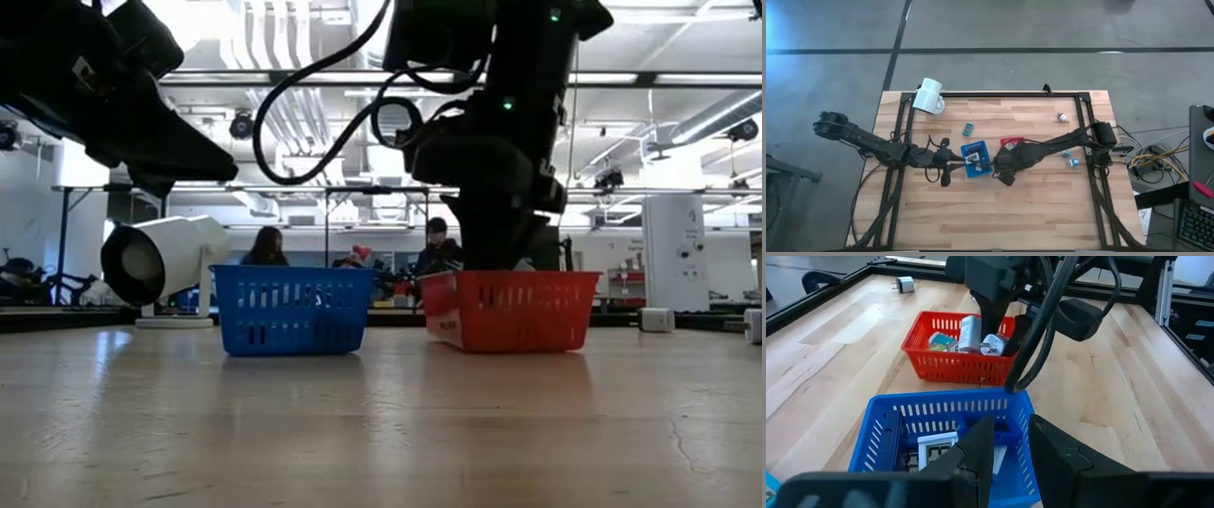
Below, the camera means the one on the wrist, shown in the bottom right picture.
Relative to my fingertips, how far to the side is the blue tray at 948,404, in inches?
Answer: Left by 2.1 inches.
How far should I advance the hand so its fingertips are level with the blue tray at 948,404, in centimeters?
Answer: 11.4 centimeters.
